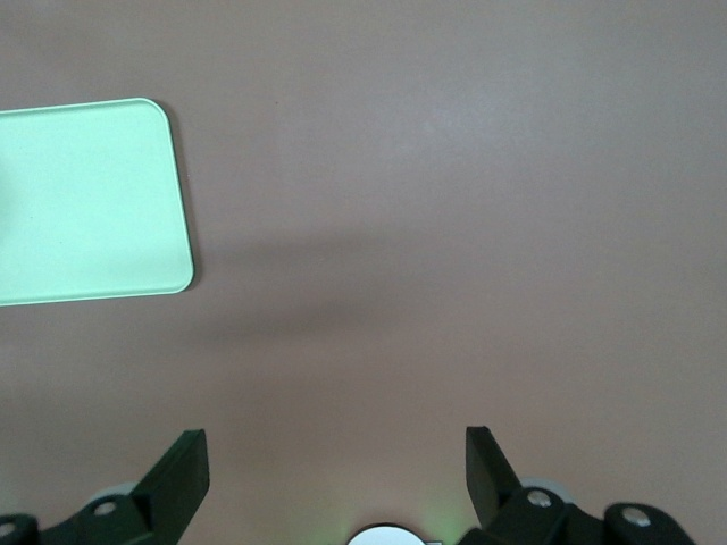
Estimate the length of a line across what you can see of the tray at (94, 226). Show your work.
Actual span ≈ 27.0 cm
Edges: (83, 104), (97, 298)
Span in pixels = sqrt((97 - 83)^2 + (298 - 104)^2) = 195 px
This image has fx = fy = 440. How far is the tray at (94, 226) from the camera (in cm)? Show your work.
Distance from the camera = focal length * actual span / span in pixels = 440 * 27.0 / 195 = 60.9 cm
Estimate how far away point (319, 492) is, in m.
0.706
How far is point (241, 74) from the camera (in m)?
0.565
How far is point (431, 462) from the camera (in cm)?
68.3
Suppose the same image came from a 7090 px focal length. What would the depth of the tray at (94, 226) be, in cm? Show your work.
Distance from the camera = focal length * actual span / span in pixels = 7090 * 27.0 / 195 = 981.7 cm
